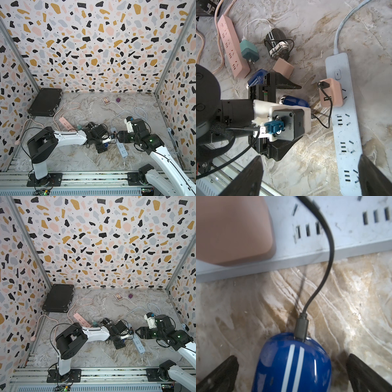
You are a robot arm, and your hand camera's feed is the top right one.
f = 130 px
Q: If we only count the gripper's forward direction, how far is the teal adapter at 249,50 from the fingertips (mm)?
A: 277 mm.
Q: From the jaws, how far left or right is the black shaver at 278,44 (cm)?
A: 8.0 cm left.
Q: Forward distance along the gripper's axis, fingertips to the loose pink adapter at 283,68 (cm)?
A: 21.7 cm.
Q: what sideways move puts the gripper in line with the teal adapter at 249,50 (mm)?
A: 167 mm left.
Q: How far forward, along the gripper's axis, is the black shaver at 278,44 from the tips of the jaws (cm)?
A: 24.8 cm.
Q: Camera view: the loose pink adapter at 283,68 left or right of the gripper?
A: Left.
